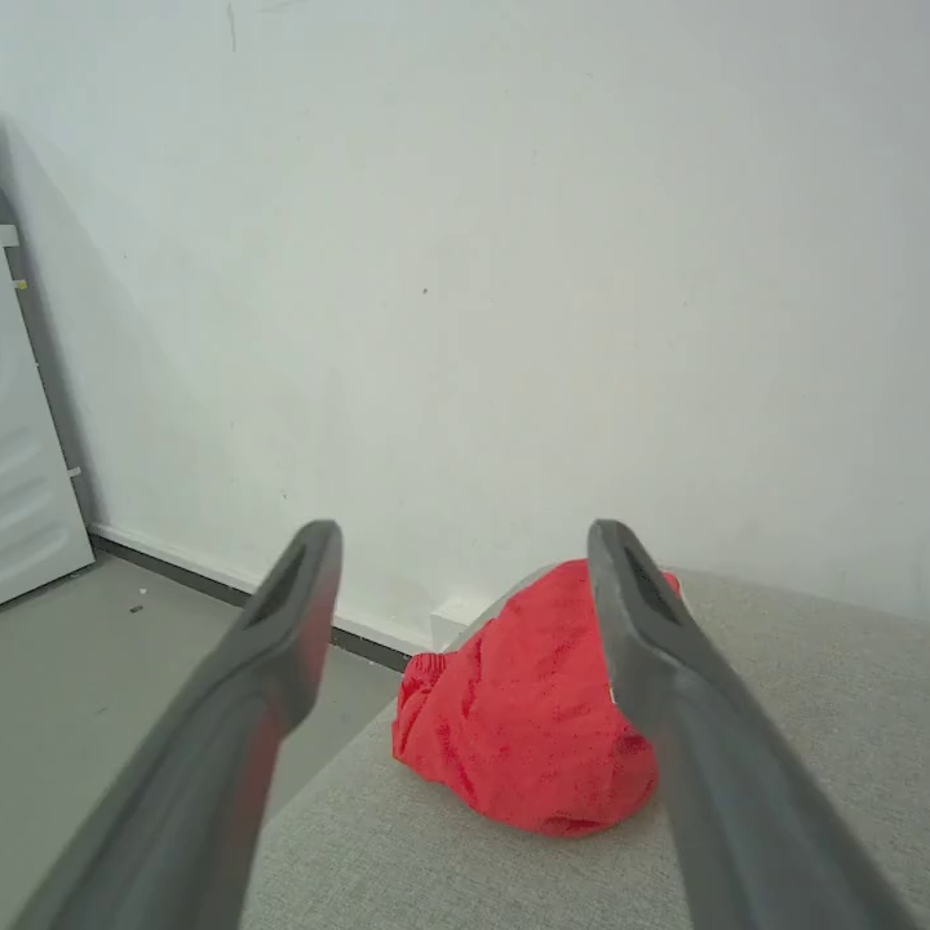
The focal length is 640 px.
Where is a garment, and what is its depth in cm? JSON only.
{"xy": [509, 727], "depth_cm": 29.6}
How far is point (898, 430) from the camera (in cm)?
51.8
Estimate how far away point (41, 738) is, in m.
0.96
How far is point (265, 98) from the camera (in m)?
0.73
